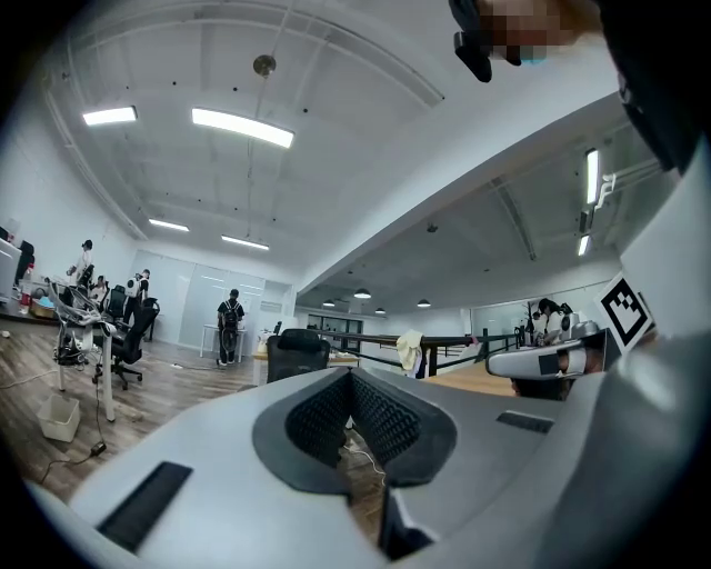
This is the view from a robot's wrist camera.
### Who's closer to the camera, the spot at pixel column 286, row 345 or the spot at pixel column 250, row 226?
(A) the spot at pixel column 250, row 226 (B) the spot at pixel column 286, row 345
(B) the spot at pixel column 286, row 345

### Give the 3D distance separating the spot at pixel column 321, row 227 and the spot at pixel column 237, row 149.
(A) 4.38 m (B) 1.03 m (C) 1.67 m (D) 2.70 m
(D) 2.70 m

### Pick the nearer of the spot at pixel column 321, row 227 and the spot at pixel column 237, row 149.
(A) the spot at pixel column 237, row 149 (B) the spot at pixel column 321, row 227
(A) the spot at pixel column 237, row 149

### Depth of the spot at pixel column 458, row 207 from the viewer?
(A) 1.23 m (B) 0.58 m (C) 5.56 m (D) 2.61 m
(D) 2.61 m

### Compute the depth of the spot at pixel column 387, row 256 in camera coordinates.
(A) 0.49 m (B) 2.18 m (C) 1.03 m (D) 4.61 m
(D) 4.61 m

